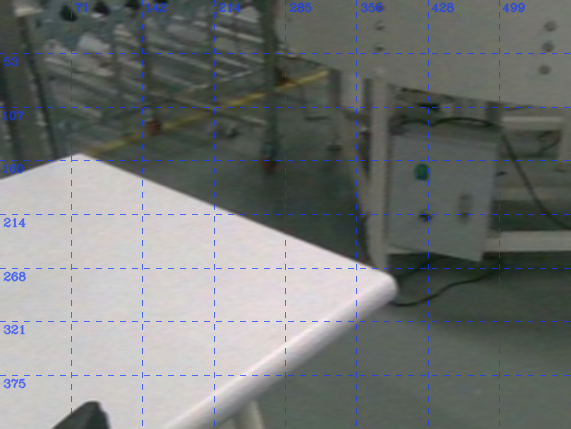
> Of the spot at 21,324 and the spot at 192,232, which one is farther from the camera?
spot at 192,232
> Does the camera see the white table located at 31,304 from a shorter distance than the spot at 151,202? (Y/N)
Y
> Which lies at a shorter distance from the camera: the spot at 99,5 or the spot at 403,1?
spot at 403,1
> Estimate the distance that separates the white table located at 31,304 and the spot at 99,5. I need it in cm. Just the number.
161.5
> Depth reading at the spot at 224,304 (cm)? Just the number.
60.4
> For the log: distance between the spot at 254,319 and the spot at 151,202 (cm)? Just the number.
25.7
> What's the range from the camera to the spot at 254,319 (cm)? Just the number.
58.2
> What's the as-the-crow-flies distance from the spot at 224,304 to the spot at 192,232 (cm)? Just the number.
13.6
